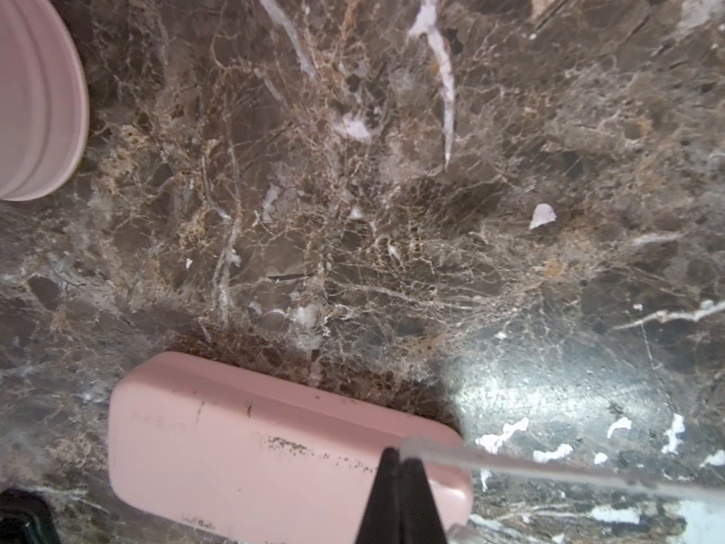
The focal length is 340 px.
I want to know how far the pink case @ (x=267, y=452) is from the camera. [cm]
Answer: 14.9 cm
Less than 17 cm from the camera: is that where the surface at (x=144, y=532) is? Answer yes or no.
Answer: no
Distance from the surface at (x=508, y=97) to the pink case @ (x=267, y=452)? [cm]
Answer: 16.5 cm
how far apart the surface at (x=366, y=100) and the surface at (x=601, y=285)
[cm]
Answer: 12.0 cm
How far from the camera would you say the surface at (x=656, y=359) is? [cm]
Answer: 13.5 cm
Can you estimate how far the surface at (x=165, y=305) is from the surface at (x=144, y=532)? [cm]
Answer: 14.9 cm
how far away is the surface at (x=508, y=97) from the camera in this shot
[cm]
Answer: 12.3 cm
For the surface at (x=366, y=100) and the surface at (x=165, y=305), which is farther from the camera?
Answer: the surface at (x=165, y=305)
